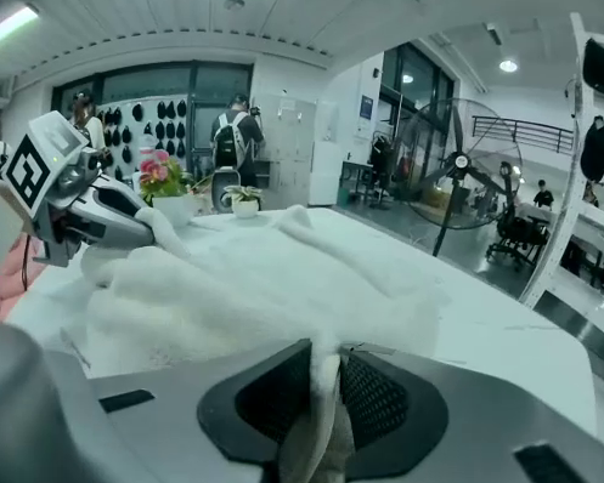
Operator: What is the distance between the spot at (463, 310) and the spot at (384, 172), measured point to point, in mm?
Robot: Approx. 4127 millimeters
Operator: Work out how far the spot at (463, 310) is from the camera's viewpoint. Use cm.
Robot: Approx. 16.7 centimeters
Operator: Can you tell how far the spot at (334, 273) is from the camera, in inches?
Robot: Approx. 9.4 inches
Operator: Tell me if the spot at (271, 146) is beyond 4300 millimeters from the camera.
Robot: No
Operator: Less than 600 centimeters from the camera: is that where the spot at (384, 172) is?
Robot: Yes
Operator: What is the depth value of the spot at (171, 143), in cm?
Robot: Approx. 247.8 centimeters
